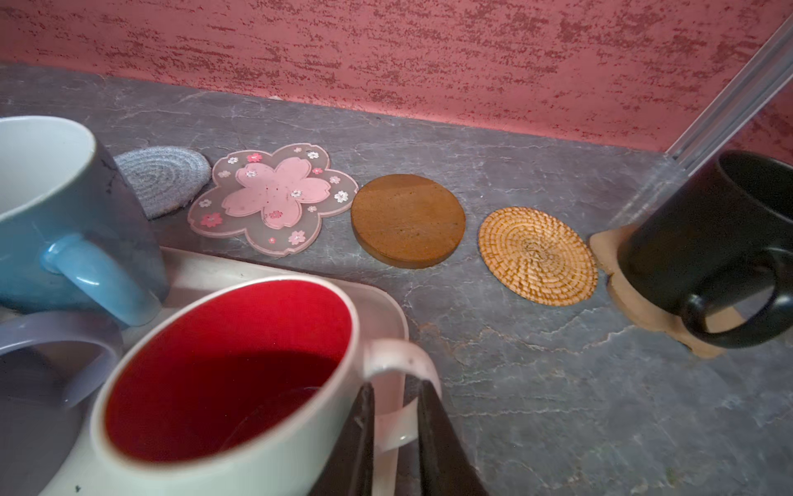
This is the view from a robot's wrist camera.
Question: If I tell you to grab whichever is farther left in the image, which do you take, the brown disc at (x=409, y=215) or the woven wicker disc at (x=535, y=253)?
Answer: The brown disc.

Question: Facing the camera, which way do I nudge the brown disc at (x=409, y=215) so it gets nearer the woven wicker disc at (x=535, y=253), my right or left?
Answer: Left.

